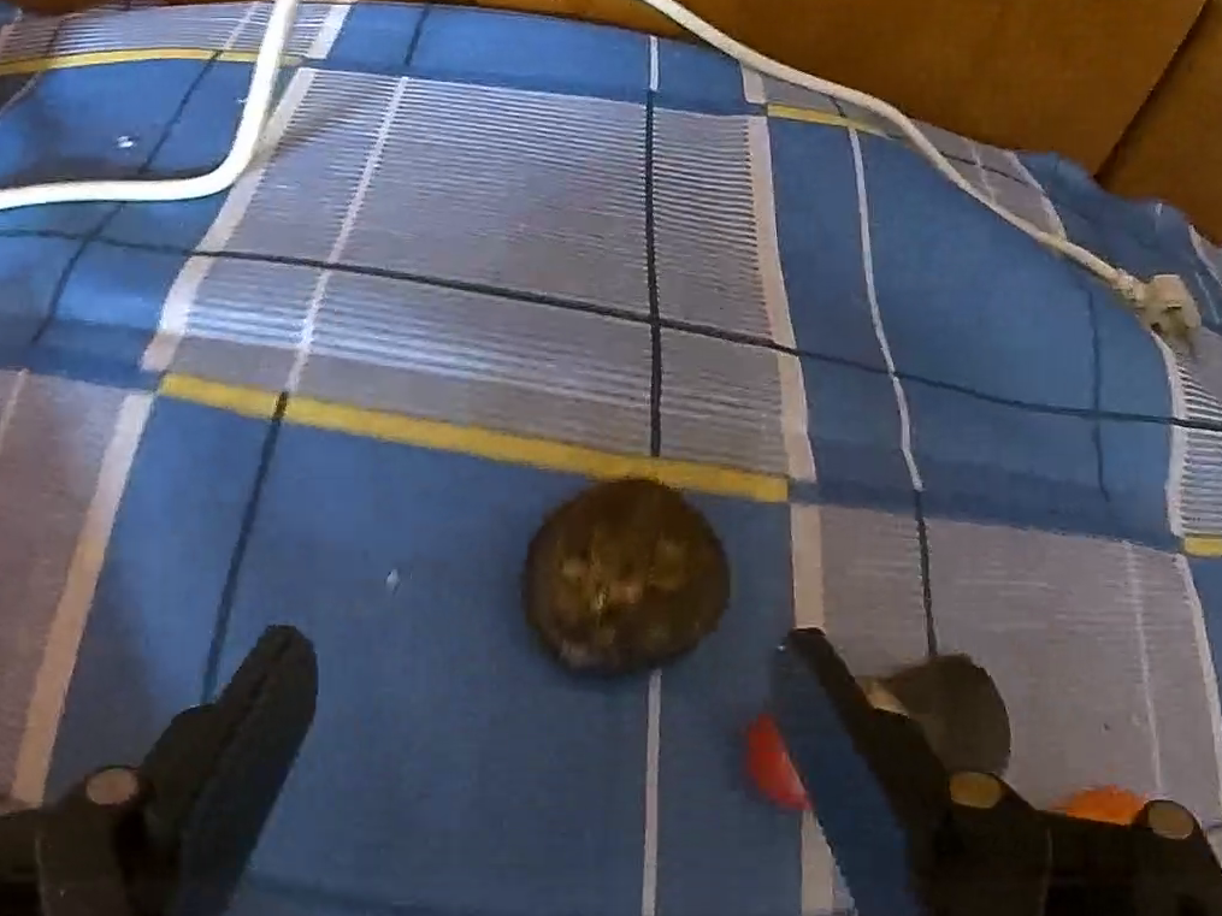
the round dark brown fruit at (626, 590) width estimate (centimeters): 4
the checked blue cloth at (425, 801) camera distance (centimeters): 13
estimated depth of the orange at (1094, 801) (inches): 5
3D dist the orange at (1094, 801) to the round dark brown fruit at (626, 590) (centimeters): 13
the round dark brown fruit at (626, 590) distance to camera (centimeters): 14
